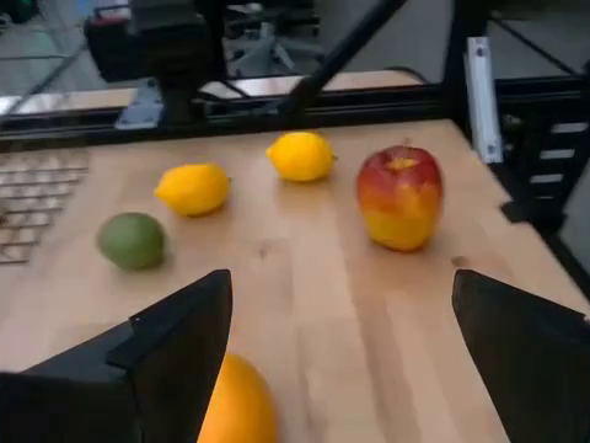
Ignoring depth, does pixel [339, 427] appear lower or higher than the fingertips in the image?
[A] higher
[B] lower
B
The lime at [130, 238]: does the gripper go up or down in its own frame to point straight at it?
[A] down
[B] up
A
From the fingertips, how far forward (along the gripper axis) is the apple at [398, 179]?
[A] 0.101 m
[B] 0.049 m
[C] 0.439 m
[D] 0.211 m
D
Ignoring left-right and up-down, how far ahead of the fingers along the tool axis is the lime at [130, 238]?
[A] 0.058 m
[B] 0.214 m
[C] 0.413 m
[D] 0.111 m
B
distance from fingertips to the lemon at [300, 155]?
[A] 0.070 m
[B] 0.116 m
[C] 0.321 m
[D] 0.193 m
C
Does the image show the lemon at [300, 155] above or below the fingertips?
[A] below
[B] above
B
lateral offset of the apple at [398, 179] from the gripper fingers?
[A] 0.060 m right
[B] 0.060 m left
A
